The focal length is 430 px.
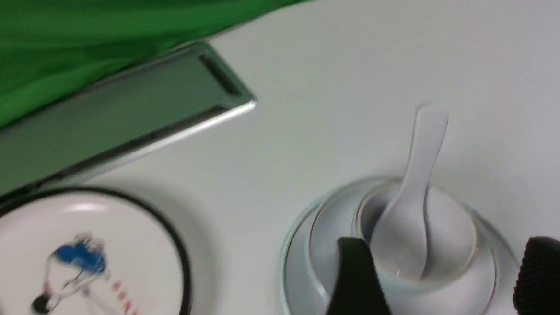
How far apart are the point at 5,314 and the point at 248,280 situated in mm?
176

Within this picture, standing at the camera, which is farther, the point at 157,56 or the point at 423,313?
the point at 157,56

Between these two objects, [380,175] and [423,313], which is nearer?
[423,313]

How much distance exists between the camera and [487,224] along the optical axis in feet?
1.189

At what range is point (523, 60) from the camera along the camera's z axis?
1.584ft

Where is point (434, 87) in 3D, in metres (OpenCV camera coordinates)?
(0.162, -0.074, 0.457)

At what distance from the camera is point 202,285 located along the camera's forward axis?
0.333 m

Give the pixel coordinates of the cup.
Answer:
(451, 241)

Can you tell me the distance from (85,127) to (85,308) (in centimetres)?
17.4

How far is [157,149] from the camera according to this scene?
0.403 m

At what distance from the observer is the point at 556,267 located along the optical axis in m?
0.099

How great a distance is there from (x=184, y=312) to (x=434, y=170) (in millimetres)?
247

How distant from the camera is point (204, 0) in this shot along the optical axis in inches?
18.05

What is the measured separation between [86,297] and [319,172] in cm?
21.2

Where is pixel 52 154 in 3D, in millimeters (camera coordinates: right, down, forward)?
(-206, -3, 396)

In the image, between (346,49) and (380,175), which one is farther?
(346,49)

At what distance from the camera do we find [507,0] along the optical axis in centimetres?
54.8

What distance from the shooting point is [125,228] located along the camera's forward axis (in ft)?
1.135
